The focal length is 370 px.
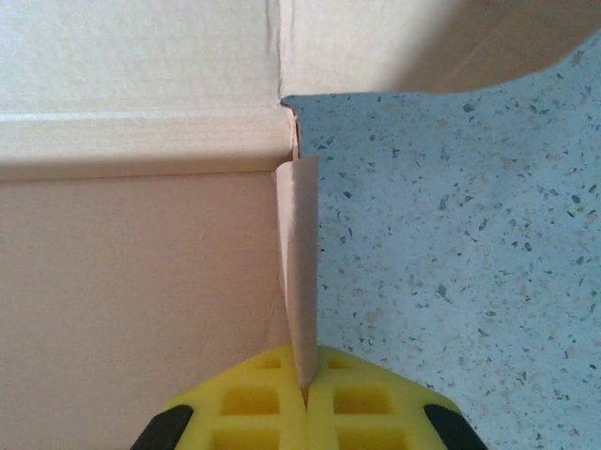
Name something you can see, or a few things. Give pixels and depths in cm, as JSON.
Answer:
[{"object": "paper box", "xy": [142, 282], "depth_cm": 11.6}]

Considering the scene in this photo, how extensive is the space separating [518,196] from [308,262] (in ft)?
0.330

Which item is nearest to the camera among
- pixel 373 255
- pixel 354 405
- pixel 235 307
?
pixel 354 405

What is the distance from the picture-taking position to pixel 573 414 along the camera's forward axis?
130mm

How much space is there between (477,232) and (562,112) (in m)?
0.054

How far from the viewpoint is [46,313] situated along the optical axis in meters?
0.119

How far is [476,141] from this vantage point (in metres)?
0.134

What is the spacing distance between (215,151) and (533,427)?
0.147 metres

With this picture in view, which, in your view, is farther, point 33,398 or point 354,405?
point 33,398

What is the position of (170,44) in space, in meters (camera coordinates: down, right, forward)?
(-0.068, -0.048, 0.134)

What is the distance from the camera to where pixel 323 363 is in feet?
0.265

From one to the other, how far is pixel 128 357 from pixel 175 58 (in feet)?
0.347

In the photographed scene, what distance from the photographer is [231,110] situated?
0.437ft

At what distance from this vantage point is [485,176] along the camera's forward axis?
0.134 m

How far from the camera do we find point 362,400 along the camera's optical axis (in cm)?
7.3

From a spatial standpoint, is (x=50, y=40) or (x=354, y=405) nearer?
(x=354, y=405)

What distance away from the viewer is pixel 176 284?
0.115 m

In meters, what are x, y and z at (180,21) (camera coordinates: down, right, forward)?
(-0.076, -0.045, 0.134)
